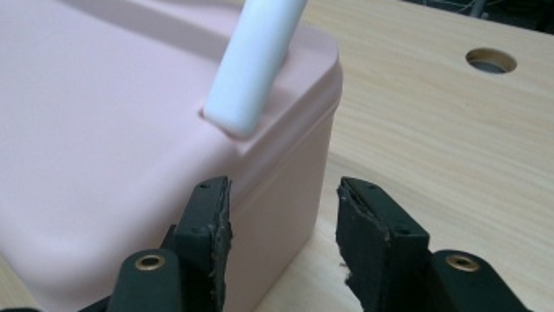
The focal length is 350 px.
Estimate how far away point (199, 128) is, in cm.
12.5
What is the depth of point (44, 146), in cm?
12.4
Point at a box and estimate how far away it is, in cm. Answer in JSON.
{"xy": [67, 146], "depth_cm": 12.3}
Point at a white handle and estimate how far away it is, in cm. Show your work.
Location: (273, 5)
Endpoints: (229, 44), (280, 65)
Size in pixels = sqrt((280 - 229)^2 + (65 - 44)^2) = 55 px
Actual size ≈ 1.8 cm
Depth = focal length * actual size / size in pixels = 350 * 1.8 / 55 = 11.5 cm
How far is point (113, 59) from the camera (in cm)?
15.3
